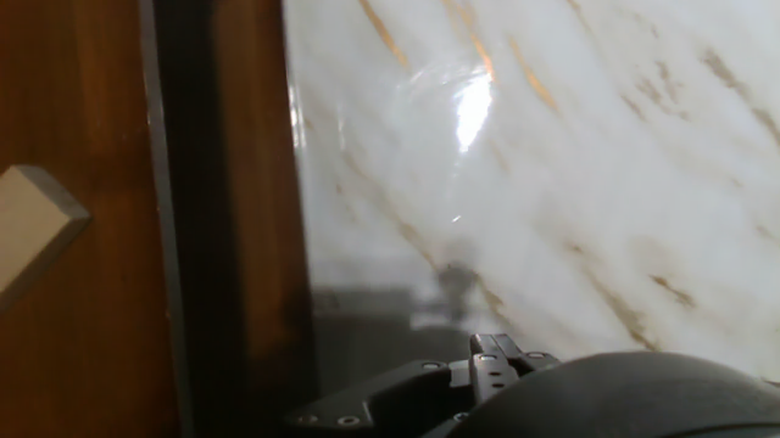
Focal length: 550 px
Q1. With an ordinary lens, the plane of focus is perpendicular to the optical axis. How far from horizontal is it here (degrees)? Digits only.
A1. 3

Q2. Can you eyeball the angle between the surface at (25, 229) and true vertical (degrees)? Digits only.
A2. 87

